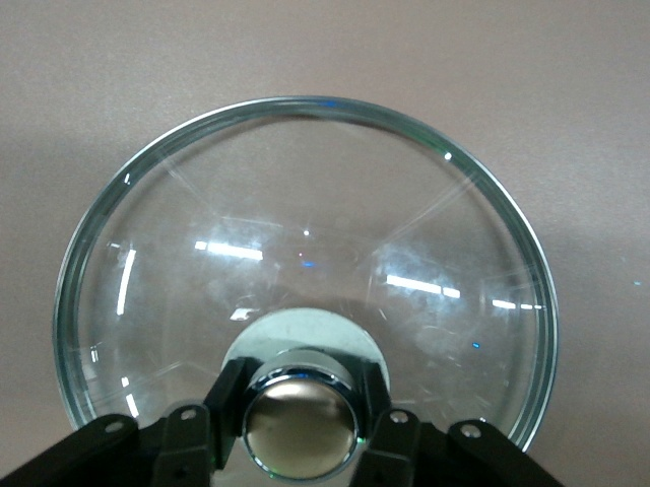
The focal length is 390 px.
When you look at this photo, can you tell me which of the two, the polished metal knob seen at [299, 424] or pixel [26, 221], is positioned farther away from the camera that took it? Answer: Pixel [26, 221]
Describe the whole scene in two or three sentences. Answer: A round, clear glass lid with a shiny metal-topped knob rests on a plain beige-brown surface. Two black gripper fingers reach in from the bottom of the picture on either side of the knob. Bright reflections of overhead lights show on the glass.
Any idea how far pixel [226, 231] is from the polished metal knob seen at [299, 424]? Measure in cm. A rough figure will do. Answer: About 10 centimetres
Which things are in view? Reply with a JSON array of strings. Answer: ["clear glass lid", "shiny metal knob", "black gripper fingers", "beige-brown surface"]
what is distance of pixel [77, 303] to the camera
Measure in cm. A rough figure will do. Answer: About 20 centimetres
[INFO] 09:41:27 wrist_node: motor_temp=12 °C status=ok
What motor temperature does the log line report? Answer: 12 °C
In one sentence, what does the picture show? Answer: It shows a black gripper at the knob of a clear glass lid on a plain brownish surface.
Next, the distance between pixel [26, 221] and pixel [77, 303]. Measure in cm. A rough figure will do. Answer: About 5 centimetres
